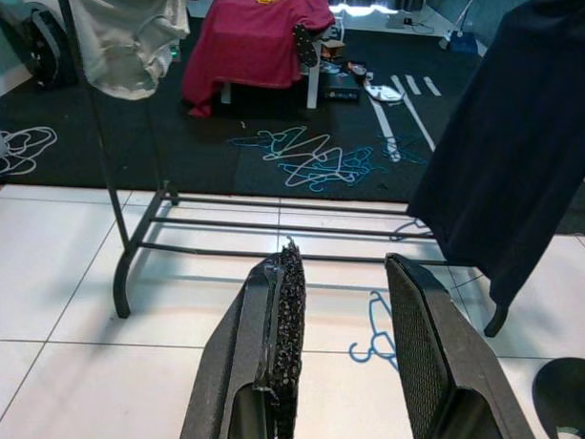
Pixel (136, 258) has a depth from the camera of 44 inches.
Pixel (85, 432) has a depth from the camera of 30 inches.
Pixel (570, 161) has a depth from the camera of 26 inches.
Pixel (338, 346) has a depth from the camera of 36 inches.
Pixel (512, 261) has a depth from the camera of 32 inches.
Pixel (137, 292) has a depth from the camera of 40 inches.
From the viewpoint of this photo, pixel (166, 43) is 26 inches away.
